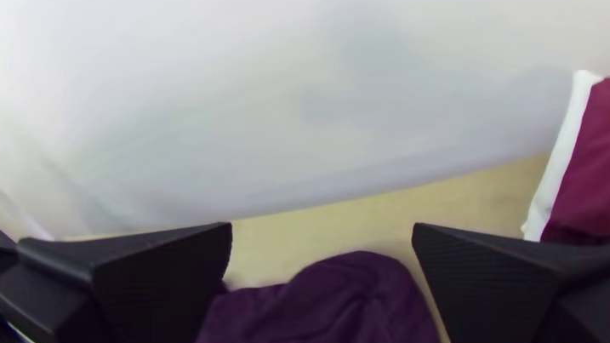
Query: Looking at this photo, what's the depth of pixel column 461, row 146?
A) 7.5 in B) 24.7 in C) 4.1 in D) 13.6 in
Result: D) 13.6 in
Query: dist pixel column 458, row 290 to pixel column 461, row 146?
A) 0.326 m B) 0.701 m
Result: A) 0.326 m
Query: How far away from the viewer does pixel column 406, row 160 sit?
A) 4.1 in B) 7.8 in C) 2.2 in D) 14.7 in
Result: D) 14.7 in
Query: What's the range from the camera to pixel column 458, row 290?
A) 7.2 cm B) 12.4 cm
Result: A) 7.2 cm
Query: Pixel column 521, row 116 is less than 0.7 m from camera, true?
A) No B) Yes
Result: B) Yes
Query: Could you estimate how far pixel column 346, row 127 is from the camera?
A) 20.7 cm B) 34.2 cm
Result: B) 34.2 cm
